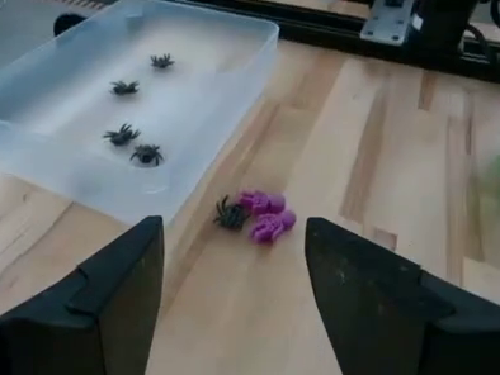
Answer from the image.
<question>Should someone who says the small black spider seen at 121,138 appears left of the gripper in the wrist camera view be corrected?</question>
<answer>no</answer>
<question>For someone standing in front of the camera and facing it, is the small black spider seen at 121,138 to their right or left?</question>
<answer>right</answer>
